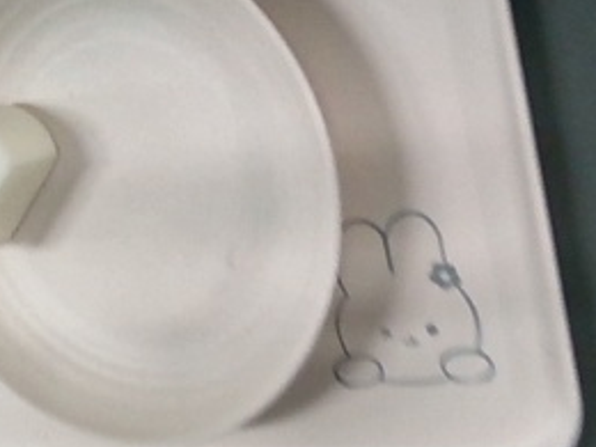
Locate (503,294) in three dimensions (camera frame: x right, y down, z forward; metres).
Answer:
(0.068, 0.023, 0.299)

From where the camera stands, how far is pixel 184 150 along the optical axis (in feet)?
1.090

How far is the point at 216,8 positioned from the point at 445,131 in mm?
90

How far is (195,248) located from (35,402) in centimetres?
10.3

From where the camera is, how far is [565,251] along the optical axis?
0.290 m

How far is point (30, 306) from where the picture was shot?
381 mm

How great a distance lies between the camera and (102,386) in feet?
1.236

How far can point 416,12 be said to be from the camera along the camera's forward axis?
0.941 feet

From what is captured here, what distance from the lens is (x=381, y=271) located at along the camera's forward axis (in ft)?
1.031

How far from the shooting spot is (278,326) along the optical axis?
335 millimetres

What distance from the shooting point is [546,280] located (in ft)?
0.958

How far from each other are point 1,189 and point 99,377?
0.094 m

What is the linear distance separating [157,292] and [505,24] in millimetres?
170

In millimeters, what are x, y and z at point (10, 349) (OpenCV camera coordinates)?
(-126, 55, 388)

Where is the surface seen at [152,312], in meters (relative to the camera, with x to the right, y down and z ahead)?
(-0.058, 0.036, 0.357)

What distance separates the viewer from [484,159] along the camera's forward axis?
290 mm

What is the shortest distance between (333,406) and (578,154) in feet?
0.426
